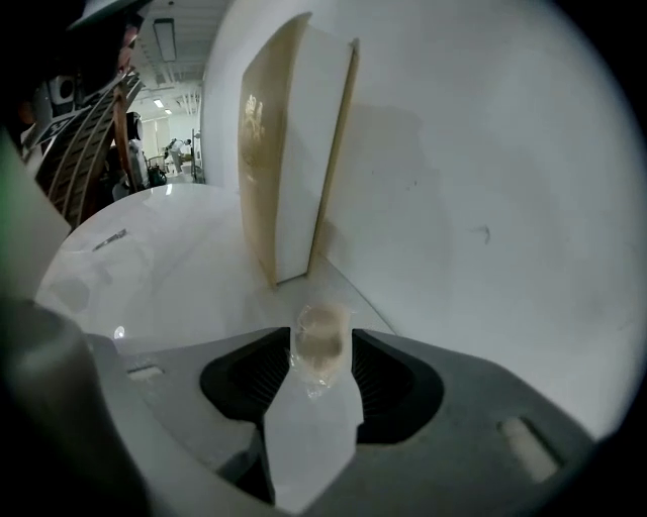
<question>Find the depth of point (278, 296). Give it in inches. A rough figure will do. Tell me briefly.</question>
<answer>From the lens, point (278, 296) is about 6 inches away.</answer>
<question>Find the depth of point (369, 236). Give it in inches. A rough figure will do. Tell me briefly.</question>
<answer>From the lens, point (369, 236) is about 5 inches away.</answer>
<question>Find the depth of point (202, 259). Give it in inches. A rough figure will do. Tell me briefly.</question>
<answer>From the lens, point (202, 259) is about 7 inches away.</answer>
<question>Find the depth of point (396, 188). Give it in inches. A rough figure will do. Tell me briefly.</question>
<answer>From the lens, point (396, 188) is about 4 inches away.</answer>
